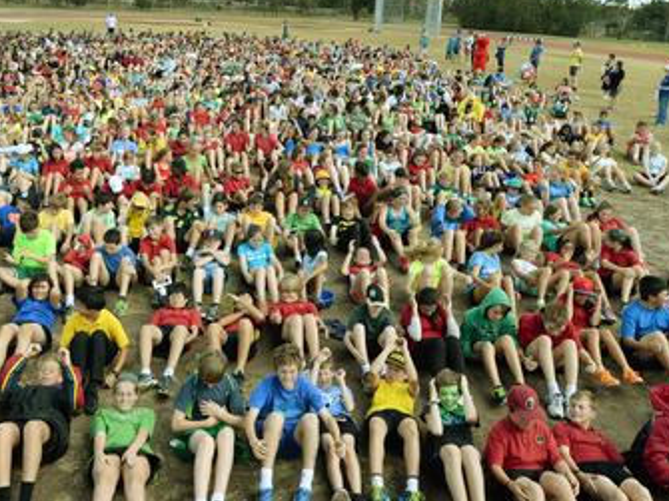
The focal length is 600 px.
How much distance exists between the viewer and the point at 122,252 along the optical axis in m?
7.69

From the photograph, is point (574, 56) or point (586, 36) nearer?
point (574, 56)

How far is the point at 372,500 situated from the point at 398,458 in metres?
0.67

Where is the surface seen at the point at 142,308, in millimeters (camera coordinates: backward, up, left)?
(-7637, -754, 2531)

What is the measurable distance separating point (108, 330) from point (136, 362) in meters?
0.71

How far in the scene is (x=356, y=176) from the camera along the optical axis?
36.4 ft

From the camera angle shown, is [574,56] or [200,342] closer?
[200,342]

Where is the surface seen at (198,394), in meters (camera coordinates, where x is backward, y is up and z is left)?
(-5.15, -1.24, 1.19)

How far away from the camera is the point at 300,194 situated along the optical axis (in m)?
10.5

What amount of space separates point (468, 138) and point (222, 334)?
399 inches

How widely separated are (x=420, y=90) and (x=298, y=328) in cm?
1573

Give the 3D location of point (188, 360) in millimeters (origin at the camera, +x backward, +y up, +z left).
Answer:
(-6707, -1237, 1674)

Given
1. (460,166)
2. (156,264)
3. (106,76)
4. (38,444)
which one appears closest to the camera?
(38,444)

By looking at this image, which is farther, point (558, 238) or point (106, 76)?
point (106, 76)

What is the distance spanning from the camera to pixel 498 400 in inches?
253

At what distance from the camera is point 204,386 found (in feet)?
17.0

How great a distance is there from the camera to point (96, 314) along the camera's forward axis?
589 cm

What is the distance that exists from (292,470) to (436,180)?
740cm

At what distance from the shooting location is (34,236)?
7522 mm

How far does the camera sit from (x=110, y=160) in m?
10.7

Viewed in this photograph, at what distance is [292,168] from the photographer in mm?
10995

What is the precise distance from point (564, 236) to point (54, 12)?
76.8 meters

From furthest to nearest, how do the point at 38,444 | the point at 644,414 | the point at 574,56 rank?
the point at 574,56 > the point at 644,414 > the point at 38,444
